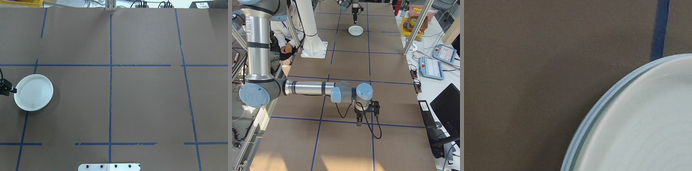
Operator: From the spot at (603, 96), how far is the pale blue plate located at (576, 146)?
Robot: 33 mm
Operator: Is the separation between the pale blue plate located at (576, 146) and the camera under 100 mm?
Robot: no
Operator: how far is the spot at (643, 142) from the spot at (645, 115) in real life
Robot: 17 mm
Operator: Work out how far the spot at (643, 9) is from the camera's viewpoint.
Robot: 226 mm
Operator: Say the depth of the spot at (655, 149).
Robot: 218 mm
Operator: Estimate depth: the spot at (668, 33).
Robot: 234 mm
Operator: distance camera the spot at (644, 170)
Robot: 216 mm
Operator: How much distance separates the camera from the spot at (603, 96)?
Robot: 205 mm
